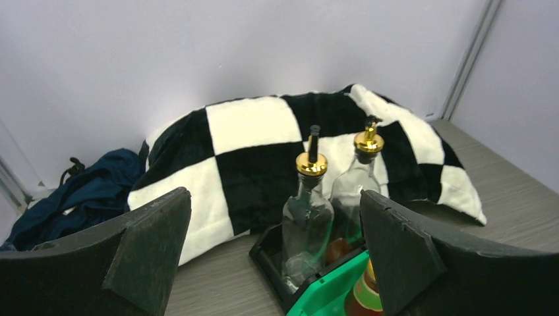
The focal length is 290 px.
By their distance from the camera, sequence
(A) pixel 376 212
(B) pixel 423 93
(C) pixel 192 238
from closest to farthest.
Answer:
(A) pixel 376 212, (C) pixel 192 238, (B) pixel 423 93

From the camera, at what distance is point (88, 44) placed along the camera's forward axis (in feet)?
1.720

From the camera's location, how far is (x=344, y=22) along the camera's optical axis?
650 millimetres

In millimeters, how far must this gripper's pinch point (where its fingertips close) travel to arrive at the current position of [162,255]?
61

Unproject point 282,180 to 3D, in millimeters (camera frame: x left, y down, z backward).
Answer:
(-5, 34, -476)

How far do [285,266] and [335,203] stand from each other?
0.127m

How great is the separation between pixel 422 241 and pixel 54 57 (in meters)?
0.667

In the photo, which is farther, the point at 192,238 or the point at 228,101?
the point at 228,101

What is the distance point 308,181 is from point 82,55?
50.9 centimetres

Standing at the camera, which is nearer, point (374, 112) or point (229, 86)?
point (374, 112)

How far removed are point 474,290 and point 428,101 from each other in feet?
3.071

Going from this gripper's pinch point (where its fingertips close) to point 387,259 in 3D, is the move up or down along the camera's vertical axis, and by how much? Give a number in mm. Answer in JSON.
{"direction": "down", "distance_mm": 21}

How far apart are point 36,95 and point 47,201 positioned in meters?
0.207

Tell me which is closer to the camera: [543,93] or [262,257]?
[262,257]

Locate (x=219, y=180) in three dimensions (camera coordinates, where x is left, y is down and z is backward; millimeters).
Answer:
(95, 32, -455)

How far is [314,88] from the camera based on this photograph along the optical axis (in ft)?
2.382

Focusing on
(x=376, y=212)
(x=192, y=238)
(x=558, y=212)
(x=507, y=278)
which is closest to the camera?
(x=507, y=278)

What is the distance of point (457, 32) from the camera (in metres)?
0.754

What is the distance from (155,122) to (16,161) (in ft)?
0.984

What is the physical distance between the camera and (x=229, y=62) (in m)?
0.623

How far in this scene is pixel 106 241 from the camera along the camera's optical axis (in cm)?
7.7

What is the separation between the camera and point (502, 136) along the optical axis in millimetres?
759

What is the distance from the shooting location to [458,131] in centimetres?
83.8

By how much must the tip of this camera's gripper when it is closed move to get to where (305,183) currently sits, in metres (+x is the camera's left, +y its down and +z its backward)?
(-0.032, 0.009, -0.171)

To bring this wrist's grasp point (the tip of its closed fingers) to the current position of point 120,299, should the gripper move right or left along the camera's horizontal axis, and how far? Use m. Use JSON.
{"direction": "left", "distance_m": 0.044}

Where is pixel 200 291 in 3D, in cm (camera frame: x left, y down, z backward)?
(13.0, 21.7, -46.5)

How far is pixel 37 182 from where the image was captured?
648 millimetres
